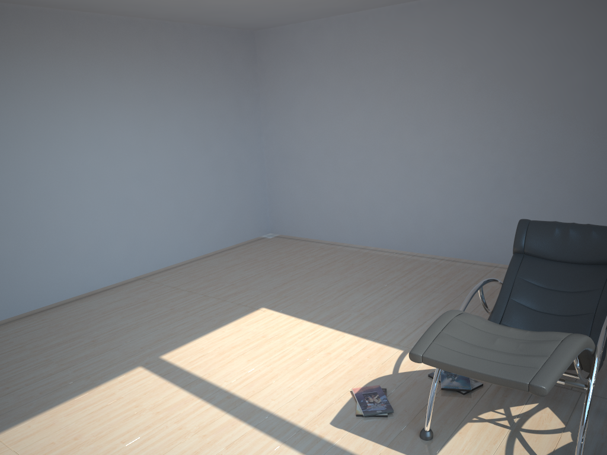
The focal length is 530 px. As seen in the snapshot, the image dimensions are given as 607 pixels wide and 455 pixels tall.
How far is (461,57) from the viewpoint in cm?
563

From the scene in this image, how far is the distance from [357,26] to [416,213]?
236 cm

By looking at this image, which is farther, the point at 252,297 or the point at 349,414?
the point at 252,297

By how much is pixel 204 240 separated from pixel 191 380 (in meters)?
3.33

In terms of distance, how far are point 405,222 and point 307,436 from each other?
386 cm

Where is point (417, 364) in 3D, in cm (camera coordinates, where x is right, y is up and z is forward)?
(82, -99, 380)

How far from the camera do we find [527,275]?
3.65m

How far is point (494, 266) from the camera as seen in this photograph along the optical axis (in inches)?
232

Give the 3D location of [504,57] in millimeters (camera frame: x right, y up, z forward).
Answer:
(2049, 1740, 5368)

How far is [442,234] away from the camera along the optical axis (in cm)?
620

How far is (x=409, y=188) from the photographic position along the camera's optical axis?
6343 millimetres

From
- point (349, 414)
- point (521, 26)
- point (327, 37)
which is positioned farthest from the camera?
point (327, 37)

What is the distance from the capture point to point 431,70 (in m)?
5.87

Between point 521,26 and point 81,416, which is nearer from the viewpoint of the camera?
point 81,416

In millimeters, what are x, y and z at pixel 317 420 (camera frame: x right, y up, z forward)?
(85, -1171, 3191)

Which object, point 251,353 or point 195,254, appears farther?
point 195,254

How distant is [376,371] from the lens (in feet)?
12.2

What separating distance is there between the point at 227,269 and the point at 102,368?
248cm

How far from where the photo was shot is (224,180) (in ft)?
23.3

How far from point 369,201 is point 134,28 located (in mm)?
3424

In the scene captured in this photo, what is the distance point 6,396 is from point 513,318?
138 inches

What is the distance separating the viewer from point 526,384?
2.19 m

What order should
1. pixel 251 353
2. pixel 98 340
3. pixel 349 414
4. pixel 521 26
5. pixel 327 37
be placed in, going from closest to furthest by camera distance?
1. pixel 349 414
2. pixel 251 353
3. pixel 98 340
4. pixel 521 26
5. pixel 327 37
